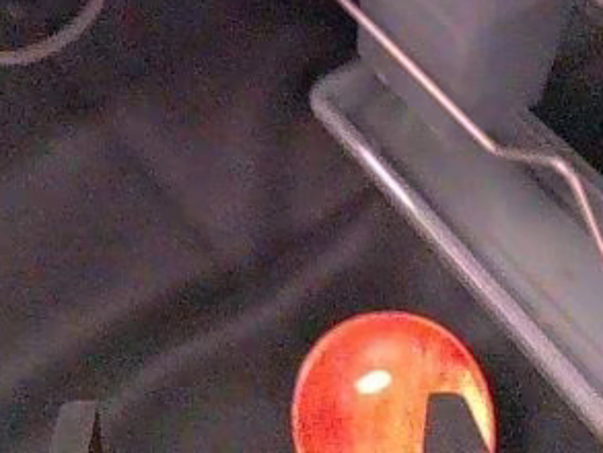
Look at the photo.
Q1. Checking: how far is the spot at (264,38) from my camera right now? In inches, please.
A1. 14.5

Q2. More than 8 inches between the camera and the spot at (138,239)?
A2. yes

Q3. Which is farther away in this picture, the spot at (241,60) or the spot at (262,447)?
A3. spot at (241,60)

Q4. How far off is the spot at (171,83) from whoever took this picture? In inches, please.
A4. 14.0

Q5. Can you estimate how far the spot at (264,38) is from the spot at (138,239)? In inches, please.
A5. 4.5

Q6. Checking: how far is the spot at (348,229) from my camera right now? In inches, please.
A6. 12.7

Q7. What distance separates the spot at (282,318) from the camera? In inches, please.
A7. 12.0

